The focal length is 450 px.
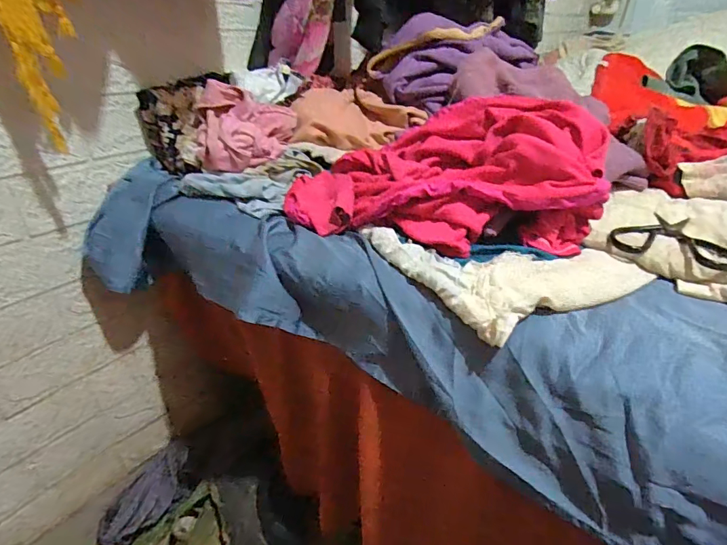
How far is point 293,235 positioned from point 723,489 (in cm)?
46.2

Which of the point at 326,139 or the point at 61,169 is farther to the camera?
the point at 326,139

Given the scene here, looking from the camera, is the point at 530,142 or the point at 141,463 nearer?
the point at 530,142

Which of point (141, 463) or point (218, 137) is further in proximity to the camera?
point (141, 463)

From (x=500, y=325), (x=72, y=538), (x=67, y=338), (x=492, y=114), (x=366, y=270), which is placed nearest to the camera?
(x=500, y=325)

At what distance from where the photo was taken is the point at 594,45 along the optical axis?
5.846ft

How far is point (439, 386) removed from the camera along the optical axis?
1.437ft

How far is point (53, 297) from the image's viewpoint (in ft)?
2.146

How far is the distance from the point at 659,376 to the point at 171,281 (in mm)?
696

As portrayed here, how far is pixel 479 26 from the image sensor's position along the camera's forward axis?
0.804m

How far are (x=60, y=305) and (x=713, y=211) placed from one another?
35.71 inches

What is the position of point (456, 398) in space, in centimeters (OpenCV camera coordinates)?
(9.3, 12.3, 42.9)

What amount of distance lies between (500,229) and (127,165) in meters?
0.525

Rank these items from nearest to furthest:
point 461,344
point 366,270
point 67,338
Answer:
point 461,344 → point 366,270 → point 67,338

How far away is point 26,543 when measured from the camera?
0.738 meters

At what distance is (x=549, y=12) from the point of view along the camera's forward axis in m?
2.039

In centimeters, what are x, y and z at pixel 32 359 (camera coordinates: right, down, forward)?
(-44.3, 11.8, 65.6)

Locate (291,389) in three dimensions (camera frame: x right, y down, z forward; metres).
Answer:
(-0.104, 0.174, 0.677)

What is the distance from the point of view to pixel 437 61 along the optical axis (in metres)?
0.733

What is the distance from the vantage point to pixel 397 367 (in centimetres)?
47.7

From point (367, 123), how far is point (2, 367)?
629mm

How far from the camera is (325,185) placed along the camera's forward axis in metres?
0.573

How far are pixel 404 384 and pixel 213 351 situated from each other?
1.604 feet
